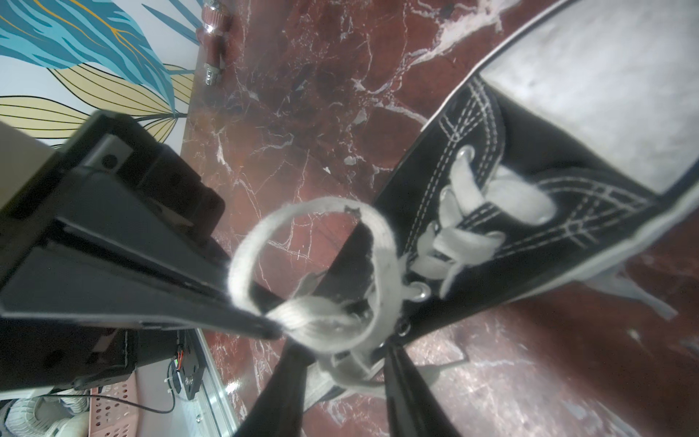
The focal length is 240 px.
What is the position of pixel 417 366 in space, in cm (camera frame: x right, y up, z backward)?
(4.3, -8.2, -14.4)

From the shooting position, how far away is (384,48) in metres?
0.180

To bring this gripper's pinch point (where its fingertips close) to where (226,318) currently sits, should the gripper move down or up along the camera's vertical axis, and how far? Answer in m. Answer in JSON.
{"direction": "up", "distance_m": 0.019}

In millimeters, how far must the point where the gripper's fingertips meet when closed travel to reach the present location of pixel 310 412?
157

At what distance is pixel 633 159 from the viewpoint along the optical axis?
69 mm

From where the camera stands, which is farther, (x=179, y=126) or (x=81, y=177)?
(x=179, y=126)

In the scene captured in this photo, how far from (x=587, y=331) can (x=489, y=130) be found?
87mm

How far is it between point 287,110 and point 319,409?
26.3cm

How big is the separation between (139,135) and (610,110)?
0.579 ft

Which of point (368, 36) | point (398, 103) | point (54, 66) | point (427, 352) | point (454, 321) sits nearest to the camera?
point (454, 321)

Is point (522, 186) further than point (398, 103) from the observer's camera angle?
No

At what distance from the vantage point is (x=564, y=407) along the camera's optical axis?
10.4 centimetres

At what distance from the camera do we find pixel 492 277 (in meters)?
0.096

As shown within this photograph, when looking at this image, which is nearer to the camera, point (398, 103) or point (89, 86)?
point (398, 103)

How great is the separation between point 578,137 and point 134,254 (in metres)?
0.146

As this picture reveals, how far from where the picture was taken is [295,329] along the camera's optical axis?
0.082m

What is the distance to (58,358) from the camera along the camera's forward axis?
0.101 m

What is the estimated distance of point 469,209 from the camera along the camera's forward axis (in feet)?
0.305

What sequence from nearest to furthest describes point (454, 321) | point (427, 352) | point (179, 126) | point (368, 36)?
point (454, 321) < point (427, 352) < point (368, 36) < point (179, 126)

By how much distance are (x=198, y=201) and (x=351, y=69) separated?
150 mm

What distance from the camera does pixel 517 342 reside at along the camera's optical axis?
116mm

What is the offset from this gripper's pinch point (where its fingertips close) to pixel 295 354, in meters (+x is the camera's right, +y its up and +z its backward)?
(-0.017, 0.006, 0.010)

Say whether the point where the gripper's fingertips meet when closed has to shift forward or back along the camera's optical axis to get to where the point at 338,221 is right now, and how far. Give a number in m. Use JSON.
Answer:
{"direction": "forward", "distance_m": 0.105}

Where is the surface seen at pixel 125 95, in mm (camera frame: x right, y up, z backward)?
(-439, 225, -495)

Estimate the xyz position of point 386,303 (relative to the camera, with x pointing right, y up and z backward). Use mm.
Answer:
(13, -25, -74)

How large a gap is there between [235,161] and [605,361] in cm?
37.5

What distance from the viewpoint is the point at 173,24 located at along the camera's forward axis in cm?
50.4
